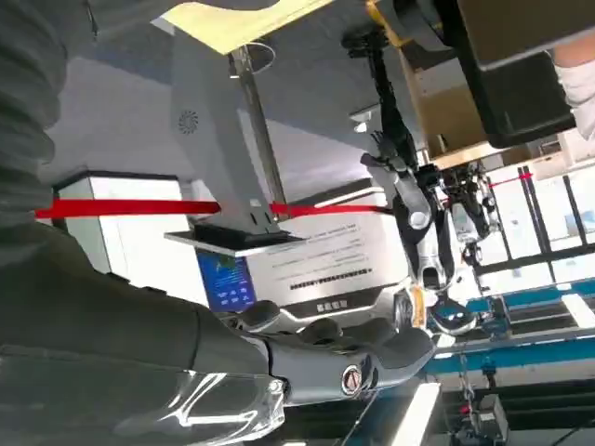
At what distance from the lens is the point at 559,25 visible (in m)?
0.245

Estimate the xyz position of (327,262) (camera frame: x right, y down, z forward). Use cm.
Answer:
(61.8, 78.7, 802.3)

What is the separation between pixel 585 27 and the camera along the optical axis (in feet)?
0.784

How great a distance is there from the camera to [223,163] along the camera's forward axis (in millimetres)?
1453

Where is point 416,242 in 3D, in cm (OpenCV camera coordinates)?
(55.8, 9.3, 183.9)

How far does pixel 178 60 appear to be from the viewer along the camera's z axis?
1.522 metres

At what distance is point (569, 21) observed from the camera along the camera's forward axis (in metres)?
0.243

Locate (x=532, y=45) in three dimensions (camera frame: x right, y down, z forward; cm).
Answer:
(15.3, -11.6, 25.0)

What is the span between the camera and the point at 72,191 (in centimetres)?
334.9

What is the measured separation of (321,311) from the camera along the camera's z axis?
26.761 feet

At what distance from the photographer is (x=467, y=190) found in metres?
4.138

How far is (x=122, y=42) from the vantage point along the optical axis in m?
1.885
